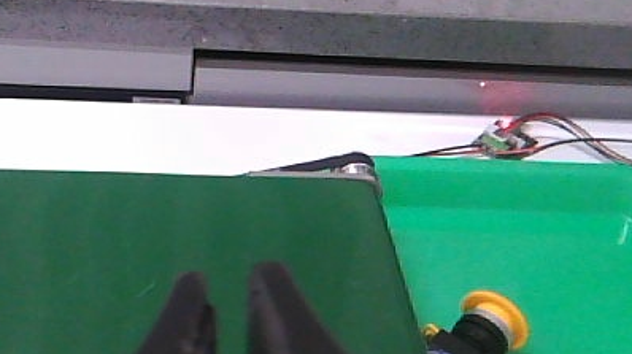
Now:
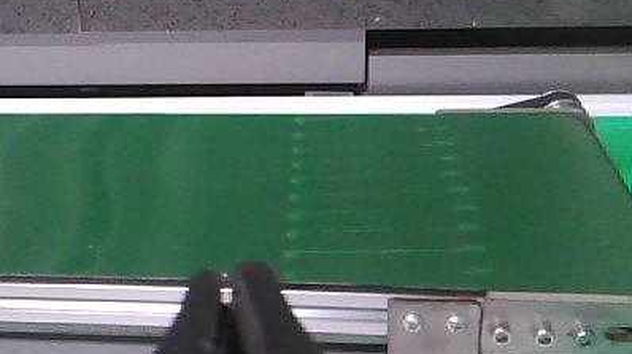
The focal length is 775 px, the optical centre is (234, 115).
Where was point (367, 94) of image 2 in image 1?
[193, 103]
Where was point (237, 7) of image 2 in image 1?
[65, 19]
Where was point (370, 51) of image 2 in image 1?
[197, 63]
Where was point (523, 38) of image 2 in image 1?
[336, 60]
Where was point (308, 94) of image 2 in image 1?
[136, 100]
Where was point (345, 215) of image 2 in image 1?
[154, 304]
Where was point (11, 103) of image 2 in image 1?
out of view
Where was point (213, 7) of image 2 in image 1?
[40, 17]
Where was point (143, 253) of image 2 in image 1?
out of view
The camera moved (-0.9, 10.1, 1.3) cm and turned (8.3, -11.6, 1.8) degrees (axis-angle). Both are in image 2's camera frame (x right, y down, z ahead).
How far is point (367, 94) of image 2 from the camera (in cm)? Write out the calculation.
In image 1: (193, 103)
Lens distortion: small
With the camera's turn undone = (193, 103) rotated by (-8.3, 11.6, -1.8) degrees = (353, 215)
Parallax in y = 215 - 94 = 121 px
Pixels from centre = 215 - 115 = 100 px
Depth = (focal length * move down - pixels from centre * move ahead) / parallax = (775 * 10.1 - 100 * 1.3) / 121 = (7827.5 - 130) / 121 = 7697.5 / 121 = 63.6 cm
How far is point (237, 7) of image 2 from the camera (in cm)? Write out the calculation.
In image 1: (65, 19)
Lens distortion: small
With the camera's turn undone = (65, 19) rotated by (-8.3, 11.6, -1.8) degrees = (224, 136)
Parallax in y = 136 - 7 = 129 px
Pixels from centre = 136 - 115 = 21 px
Depth = (focal length * move down - pixels from centre * move ahead) / parallax = (775 * 10.1 - 21 * 1.3) / 129 = (7827.5 - 27.3) / 129 = 7800.2 / 129 = 60.5 cm
